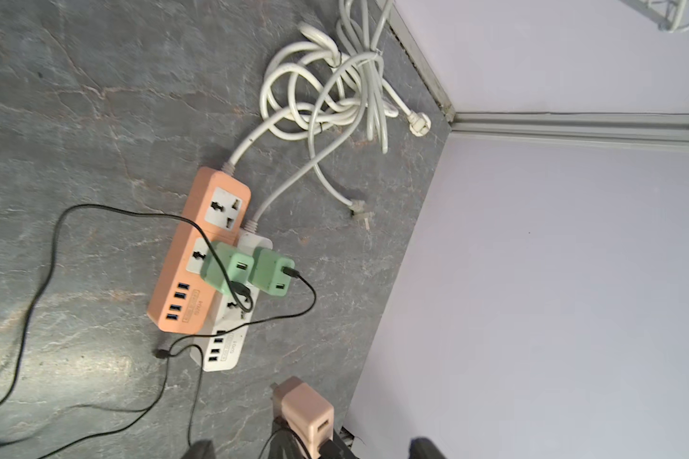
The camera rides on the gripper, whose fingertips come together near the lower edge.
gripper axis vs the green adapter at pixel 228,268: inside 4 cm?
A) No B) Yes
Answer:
A) No
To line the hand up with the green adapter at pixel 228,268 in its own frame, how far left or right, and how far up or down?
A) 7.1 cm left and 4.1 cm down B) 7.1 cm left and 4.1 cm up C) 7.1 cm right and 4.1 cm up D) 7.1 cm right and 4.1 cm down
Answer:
A) 7.1 cm left and 4.1 cm down
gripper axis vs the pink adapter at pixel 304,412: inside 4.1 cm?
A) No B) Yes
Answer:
A) No
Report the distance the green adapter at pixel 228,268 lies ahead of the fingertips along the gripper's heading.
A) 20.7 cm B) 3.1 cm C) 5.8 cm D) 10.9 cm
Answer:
A) 20.7 cm
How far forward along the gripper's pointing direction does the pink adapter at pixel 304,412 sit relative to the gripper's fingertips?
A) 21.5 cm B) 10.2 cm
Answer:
B) 10.2 cm
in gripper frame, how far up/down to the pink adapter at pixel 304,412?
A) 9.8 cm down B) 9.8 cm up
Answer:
A) 9.8 cm down
